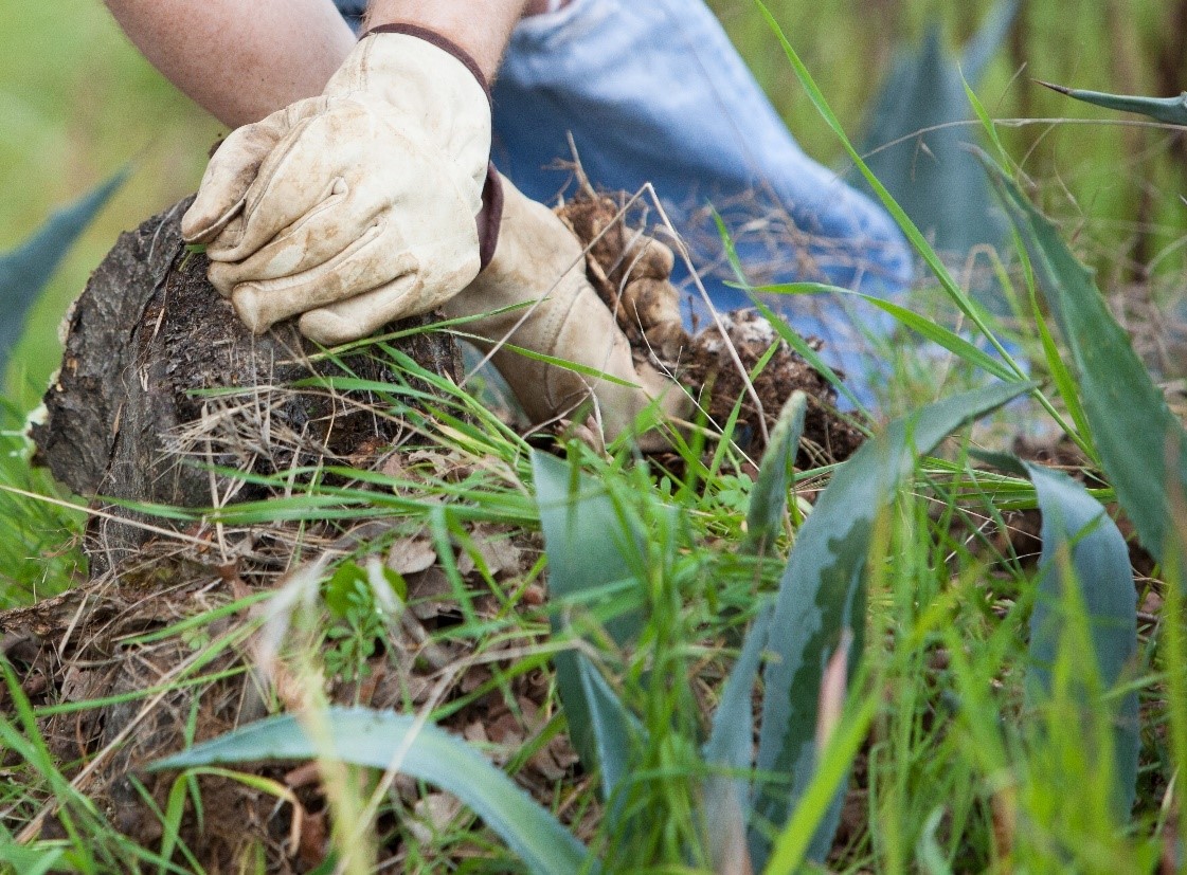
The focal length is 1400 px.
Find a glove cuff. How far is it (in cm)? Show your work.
Location: (493, 180)
Edge pixels: (428, 29), (493, 256)
Apparent size = sqrt((493 - 428)^2 + (256 - 29)^2) = 236 px
True size: about 12.0 cm
Depth = focal length * true size / apparent size = 1400 * 12.0 / 236 = 71.2 cm
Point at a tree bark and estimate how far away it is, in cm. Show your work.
Location: (194, 393)
Edge pixels: (48, 400), (457, 375)
Apparent size = sqrt((457 - 48)^2 + (400 - 375)^2) = 410 px
True size: about 18.0 cm
Depth = focal length * true size / apparent size = 1400 * 18.0 / 410 = 61.5 cm
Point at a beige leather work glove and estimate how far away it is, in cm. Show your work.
Location: (353, 195)
Edge pixels: (236, 308), (479, 74)
Apparent size = sqrt((479 - 236)^2 + (308 - 74)^2) = 337 px
True size: about 14.7 cm
Depth = focal length * true size / apparent size = 1400 * 14.7 / 337 = 61.1 cm
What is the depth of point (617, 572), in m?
0.473
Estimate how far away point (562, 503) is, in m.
0.468
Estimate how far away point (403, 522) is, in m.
0.540
